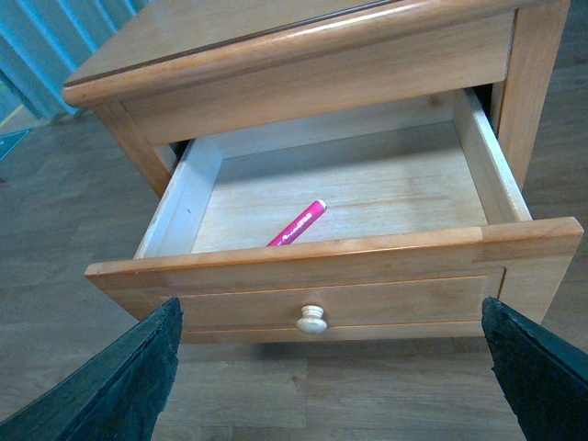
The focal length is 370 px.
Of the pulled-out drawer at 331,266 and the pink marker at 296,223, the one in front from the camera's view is the pulled-out drawer.
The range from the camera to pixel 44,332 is 33 inches.
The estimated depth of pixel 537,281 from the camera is 10 inches.
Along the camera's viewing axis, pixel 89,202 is 45 inches out.
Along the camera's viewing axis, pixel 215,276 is 11 inches out.
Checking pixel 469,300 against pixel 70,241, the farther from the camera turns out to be pixel 70,241.
